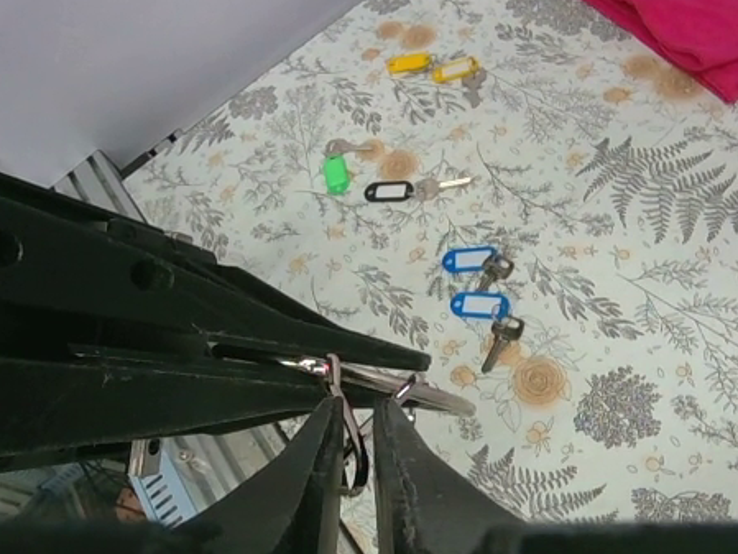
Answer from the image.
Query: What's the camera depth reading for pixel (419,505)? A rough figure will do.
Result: around 0.08 m
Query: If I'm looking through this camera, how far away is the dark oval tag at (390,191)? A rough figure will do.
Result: around 0.62 m
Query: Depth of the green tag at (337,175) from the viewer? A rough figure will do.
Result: around 0.65 m
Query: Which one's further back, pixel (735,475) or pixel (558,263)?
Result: pixel (558,263)
